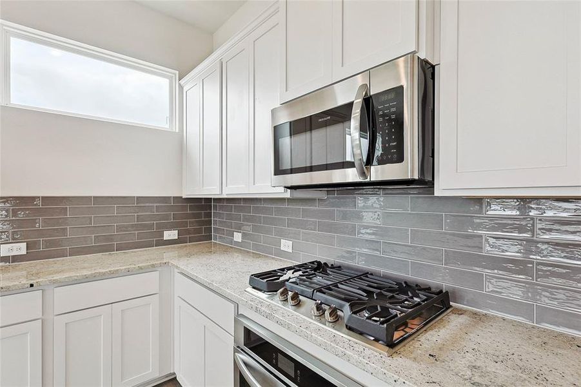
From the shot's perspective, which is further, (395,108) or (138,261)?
(138,261)

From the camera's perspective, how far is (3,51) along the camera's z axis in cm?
205

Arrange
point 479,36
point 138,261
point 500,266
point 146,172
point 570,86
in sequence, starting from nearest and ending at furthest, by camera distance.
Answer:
point 570,86 → point 479,36 → point 500,266 → point 138,261 → point 146,172

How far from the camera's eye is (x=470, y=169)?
0.94m

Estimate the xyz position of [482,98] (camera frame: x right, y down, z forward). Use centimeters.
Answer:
(60, -30, 91)

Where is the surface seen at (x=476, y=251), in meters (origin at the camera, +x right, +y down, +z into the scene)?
(0.74, 0.23, 1.16)

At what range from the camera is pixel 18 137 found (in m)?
2.03

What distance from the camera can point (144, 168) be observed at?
8.39ft

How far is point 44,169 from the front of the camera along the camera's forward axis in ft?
6.94

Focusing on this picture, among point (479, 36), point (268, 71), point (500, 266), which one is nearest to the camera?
point (479, 36)

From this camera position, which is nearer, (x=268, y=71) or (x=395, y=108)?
(x=395, y=108)

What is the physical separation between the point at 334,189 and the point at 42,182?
2.09 m

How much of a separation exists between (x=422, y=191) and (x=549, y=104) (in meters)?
0.60

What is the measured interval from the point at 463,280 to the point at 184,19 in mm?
3042

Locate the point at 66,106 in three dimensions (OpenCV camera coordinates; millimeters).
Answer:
(-1721, -672, 2252)

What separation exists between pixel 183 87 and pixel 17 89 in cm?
120

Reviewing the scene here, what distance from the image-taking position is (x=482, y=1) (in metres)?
0.91

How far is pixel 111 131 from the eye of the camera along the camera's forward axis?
94.4 inches

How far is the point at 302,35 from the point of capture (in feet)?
4.75

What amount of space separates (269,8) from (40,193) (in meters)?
2.03

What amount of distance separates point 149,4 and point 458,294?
3111 mm

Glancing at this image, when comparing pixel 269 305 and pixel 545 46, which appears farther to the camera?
pixel 269 305

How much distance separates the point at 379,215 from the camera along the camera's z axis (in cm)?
150
